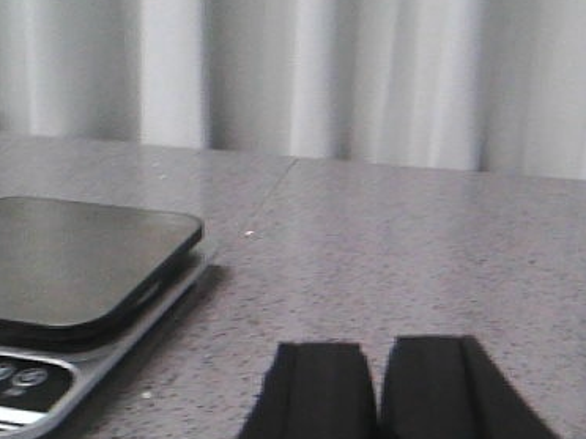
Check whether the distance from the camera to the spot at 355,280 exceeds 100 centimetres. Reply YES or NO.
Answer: NO
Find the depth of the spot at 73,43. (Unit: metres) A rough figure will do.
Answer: 0.76 metres
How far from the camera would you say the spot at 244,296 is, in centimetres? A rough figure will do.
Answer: 45 centimetres
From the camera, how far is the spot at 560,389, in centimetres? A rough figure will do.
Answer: 36 centimetres
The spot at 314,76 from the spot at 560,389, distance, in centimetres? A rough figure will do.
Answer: 43 centimetres
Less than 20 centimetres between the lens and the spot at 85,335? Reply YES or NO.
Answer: NO
